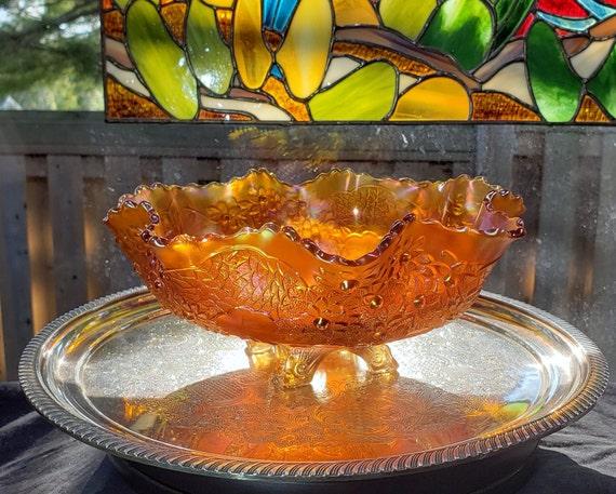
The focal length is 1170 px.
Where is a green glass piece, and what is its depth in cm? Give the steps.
Pixel: (551, 75)
Edges: (536, 23), (564, 121)
Apparent size = √((564 - 536)² + (121 - 23)²) = 102 px
True size ≈ 8.4 cm
Depth = focal length × true size / apparent size = 1170 × 8.4 / 102 = 96.4 cm
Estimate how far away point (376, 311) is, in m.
0.654
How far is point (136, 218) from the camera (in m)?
0.710
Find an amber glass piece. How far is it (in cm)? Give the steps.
Pixel: (382, 55)
Edges: (334, 44), (436, 71)
Apparent size = √((436 - 334)² + (71 - 44)²) = 106 px
True size ≈ 8.7 cm
Depth = focal length × true size / apparent size = 1170 × 8.7 / 106 = 96.0 cm
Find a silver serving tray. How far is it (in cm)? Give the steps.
Pixel: (322, 422)
Edges: (28, 396), (590, 404)
Apparent size = √((590 - 28)² + (404 - 396)²) = 562 px
True size ≈ 32.8 cm
Depth = focal length × true size / apparent size = 1170 × 32.8 / 562 = 68.3 cm
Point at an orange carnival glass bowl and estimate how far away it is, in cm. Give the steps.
Pixel: (319, 257)
Edges: (131, 257), (523, 231)
Apparent size = √((523 - 131)² + (257 - 231)²) = 393 px
True size ≈ 22.4 cm
Depth = focal length × true size / apparent size = 1170 × 22.4 / 393 = 66.7 cm
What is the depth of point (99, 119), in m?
1.013
